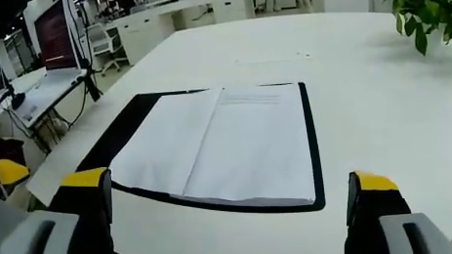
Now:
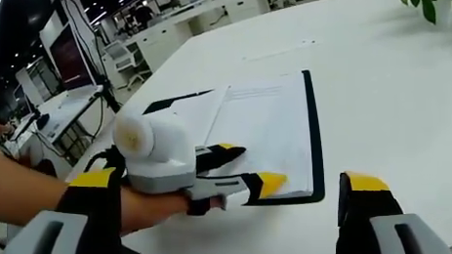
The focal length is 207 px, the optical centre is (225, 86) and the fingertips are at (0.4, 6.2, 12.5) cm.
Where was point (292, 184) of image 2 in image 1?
[293, 192]
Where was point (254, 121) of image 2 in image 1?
[251, 128]
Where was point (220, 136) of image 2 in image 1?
[216, 140]
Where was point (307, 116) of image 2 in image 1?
[304, 128]
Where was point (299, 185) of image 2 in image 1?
[300, 193]
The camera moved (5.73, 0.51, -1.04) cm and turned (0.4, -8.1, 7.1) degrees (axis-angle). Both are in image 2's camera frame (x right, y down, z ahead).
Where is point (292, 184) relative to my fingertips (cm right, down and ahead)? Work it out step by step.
Same point in image 1: (293, 192)
Lens distortion: too large to triangulate
Depth ≈ 23.2 cm
Right of the camera ≈ 8.4 cm
Down from the camera ≈ 12.4 cm
Offset = (right, down, depth) - fingertips = (8.4, 12.4, 23.2) - (0.4, 6.2, 12.5) = (8.0, 6.2, 10.7) cm
Between the fingers? no
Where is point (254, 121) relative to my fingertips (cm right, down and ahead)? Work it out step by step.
Same point in image 1: (251, 128)
Lens distortion: small
Corrected for the turn = (251, 128) rotated by (-0.4, 8.1, -7.1) degrees = (287, 125)
Parallax in x = 287 - 254 = 33 px
Pixels from centre = 287 - 225 = 62 px
Depth = (focal length × move right - pixels from centre × move ahead) / parallax = (207 × 5.73 - 62 × (-1.04)) / 33 = (1186.11 - (-64.48)) / 33 = 1250.59 / 33 = 37.9 cm
Right of the camera ≈ 5.3 cm
Down from the camera ≈ 6.6 cm
Offset = (right, down, depth) - fingertips = (5.3, 6.6, 37.9) - (0.4, 6.2, 12.5) = (4.9, 0.4, 25.4) cm
Between the fingers? no
